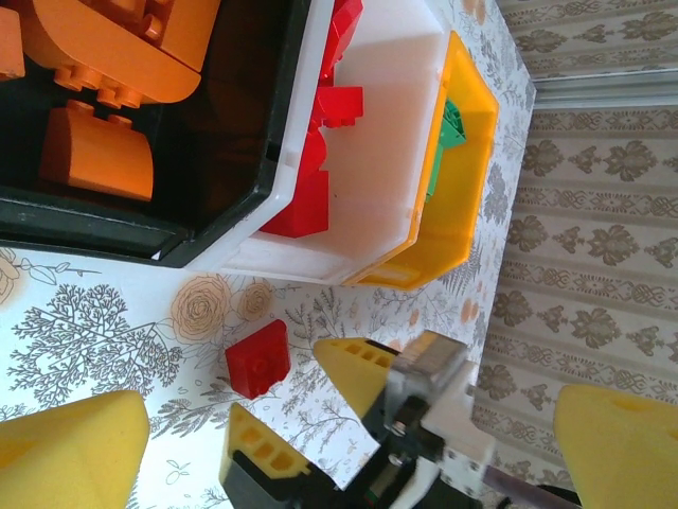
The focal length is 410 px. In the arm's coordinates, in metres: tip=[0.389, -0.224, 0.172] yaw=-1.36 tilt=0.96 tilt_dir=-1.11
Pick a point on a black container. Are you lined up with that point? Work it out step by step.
Black container: pixel (215, 142)
Where the gripper would land, going straight down: (68, 287)
Error right in the picture ≈ 0.048 m
Error up in the picture ≈ 0.060 m
Picture right, in the arm's axes = (cos(yaw), sin(yaw)) = (cos(-1.36), sin(-1.36)) = (0.209, -0.978)
Picture up, in the arm's axes = (-sin(yaw), cos(yaw)) = (0.978, 0.209)
Move = error right × picture right + error up × picture up = 0.048 × (0.209, -0.978) + 0.060 × (0.978, 0.209) = (0.069, -0.034) m
Goal = tip + move = (0.389, -0.224) + (0.069, -0.034) = (0.458, -0.258) m
Length of the move = √(0.069² + (-0.034)²) = 0.077 m
Lined up (within 0.02 m)? 0.077 ≥ 0.02, so no
